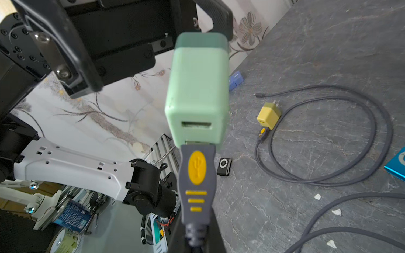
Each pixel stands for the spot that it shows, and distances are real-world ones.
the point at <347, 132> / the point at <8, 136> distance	0.58 metres.
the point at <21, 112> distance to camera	0.56 metres.
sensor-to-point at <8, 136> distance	0.30 metres.
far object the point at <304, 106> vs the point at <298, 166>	The point at <304, 106>.
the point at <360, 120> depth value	0.32 metres.
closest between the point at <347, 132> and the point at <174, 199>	The point at <347, 132>.
